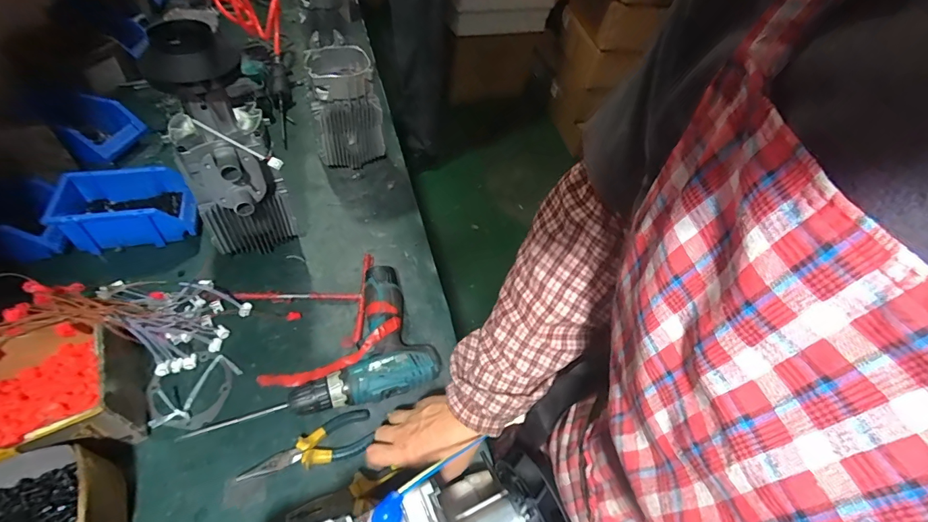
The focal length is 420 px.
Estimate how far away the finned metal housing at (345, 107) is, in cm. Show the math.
Opposite edges: (333, 30), (357, 168)
Real span parallel to the image plane ≈ 27.4 cm
Apparent span = √((357 - 333)² + (168 - 30)²) = 140 px
Distance from the camera = focal length × real span / apparent span = 420 × 27.4 / 140 = 82.2 cm
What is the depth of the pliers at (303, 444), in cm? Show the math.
Opposite edges: (235, 478), (372, 433)
Real span parallel to the image plane ≈ 17.4 cm
Apparent span = √((372 - 235)² + (478 - 433)²) = 144 px
Distance from the camera = focal length × real span / apparent span = 420 × 17.4 / 144 = 50.7 cm
